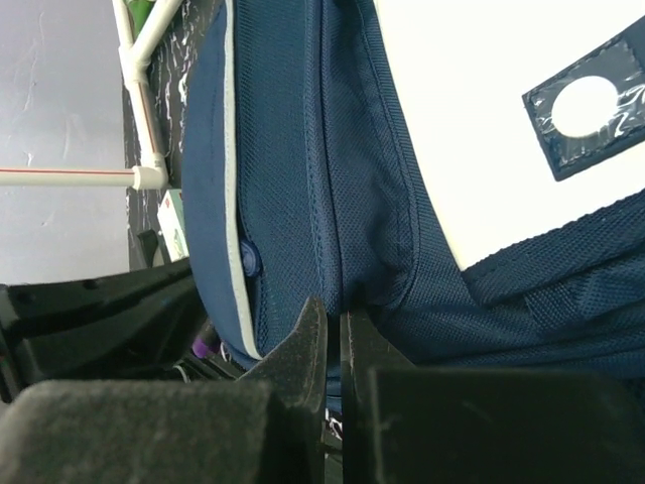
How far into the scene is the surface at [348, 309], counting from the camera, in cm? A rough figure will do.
13 cm

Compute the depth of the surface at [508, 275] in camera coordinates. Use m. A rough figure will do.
0.12 m

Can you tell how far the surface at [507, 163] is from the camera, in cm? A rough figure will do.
13 cm

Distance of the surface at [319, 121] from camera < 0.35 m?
yep

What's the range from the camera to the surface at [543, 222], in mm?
118 mm

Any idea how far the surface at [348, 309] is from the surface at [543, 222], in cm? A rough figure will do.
6 cm

